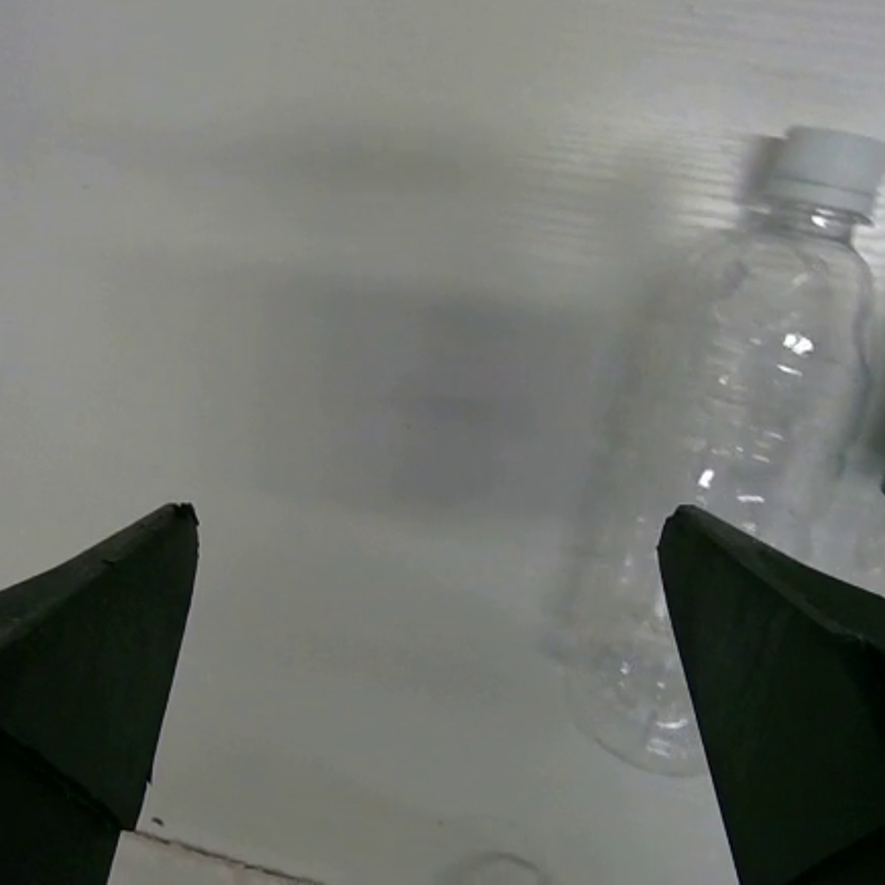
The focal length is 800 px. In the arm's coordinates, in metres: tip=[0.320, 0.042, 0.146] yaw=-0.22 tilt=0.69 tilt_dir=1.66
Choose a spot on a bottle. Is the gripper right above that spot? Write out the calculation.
Bottle: pixel (745, 377)
Going straight down, the gripper lands at: (536, 380)
Offset right in the picture ≈ 0.074 m
Offset up in the picture ≈ 0.003 m
Picture right, in the arm's axes = (cos(yaw), sin(yaw)) = (cos(-0.22), sin(-0.22)) = (0.976, -0.218)
Picture up, in the arm's axes = (-sin(yaw), cos(yaw)) = (0.218, 0.976)
Move = offset right × picture right + offset up × picture up = 0.074 × (0.976, -0.218) + 0.003 × (0.218, 0.976) = (0.073, -0.013) m
Goal = tip + move = (0.320, 0.042) + (0.073, -0.013) = (0.393, 0.029) m
Distance to move = √(0.073² + (-0.013)²) = 0.074 m
Lined up (within 0.02 m)? 0.074 ≥ 0.02, so no
